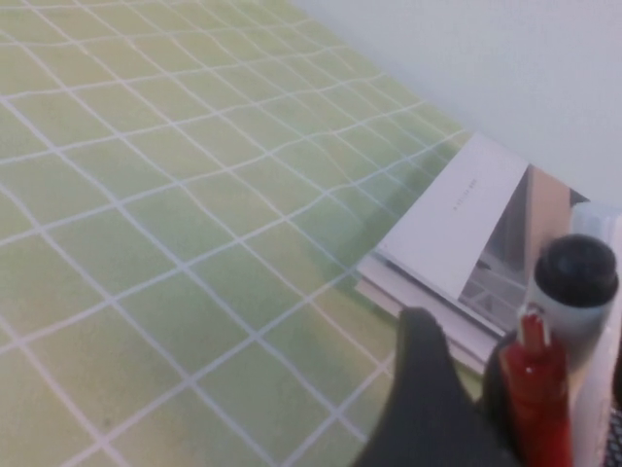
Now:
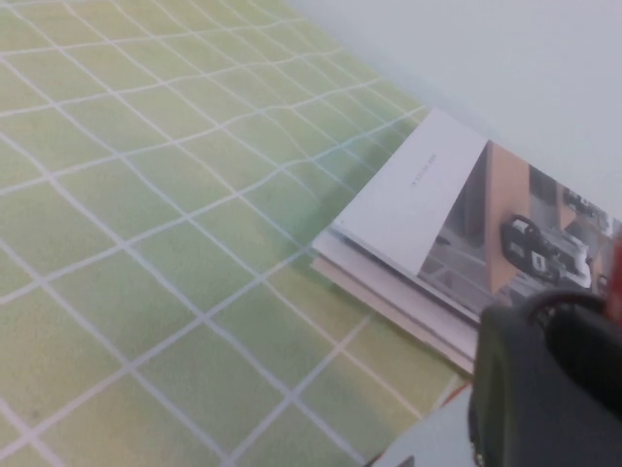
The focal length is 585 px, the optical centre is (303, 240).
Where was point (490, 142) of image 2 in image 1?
[531, 166]
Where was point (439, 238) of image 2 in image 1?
[480, 263]
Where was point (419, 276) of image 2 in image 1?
[460, 300]
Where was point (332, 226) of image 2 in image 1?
[376, 250]
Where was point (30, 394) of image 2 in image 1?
[103, 404]
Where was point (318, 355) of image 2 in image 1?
[361, 374]
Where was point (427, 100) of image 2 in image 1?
[468, 123]
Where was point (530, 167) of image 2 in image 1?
[570, 191]
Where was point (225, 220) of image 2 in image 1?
[274, 243]
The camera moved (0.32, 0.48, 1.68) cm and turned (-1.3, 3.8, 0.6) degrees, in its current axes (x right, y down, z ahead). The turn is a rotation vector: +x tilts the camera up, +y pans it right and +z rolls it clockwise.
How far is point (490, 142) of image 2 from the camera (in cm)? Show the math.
Same point in image 1: (531, 166)
Lens distortion: small
Corrected for the turn = (531, 166) rotated by (1.3, -3.8, -0.6) degrees = (487, 152)
Parallax in y = 152 - 142 = 10 px
Pixels from centre = 152 - 240 = -88 px
Depth = (focal length * move down - pixels from centre * move ahead) / parallax = (585 * 0.48 - (-88) * 1.68) / 10 = (280.8 - (-147.84)) / 10 = 428.64 / 10 = 42.9 cm
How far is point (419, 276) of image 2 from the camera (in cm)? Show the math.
Same point in image 1: (460, 300)
Lens distortion: small
Corrected for the turn = (460, 300) rotated by (1.3, -3.8, -0.6) degrees = (419, 284)
Parallax in y = 284 - 276 = 8 px, too small to triangulate
Estimated depth ~ 27.5 cm
